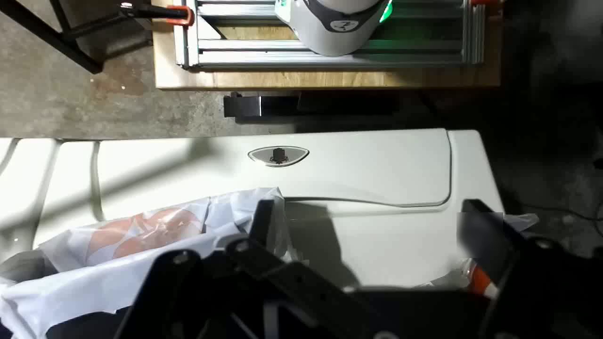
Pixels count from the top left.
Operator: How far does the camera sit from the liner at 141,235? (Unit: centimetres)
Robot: Its depth is about 40.8 centimetres.
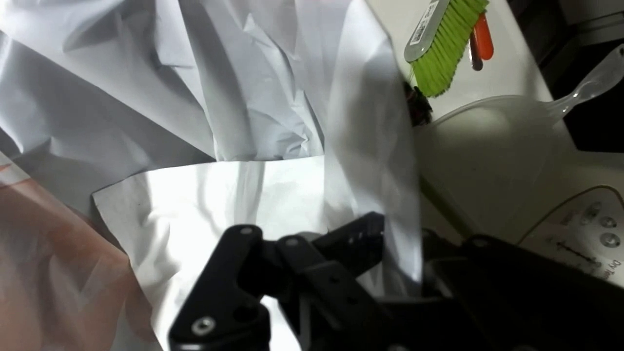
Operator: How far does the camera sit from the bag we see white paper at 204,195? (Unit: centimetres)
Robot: Its depth is about 31.6 centimetres.
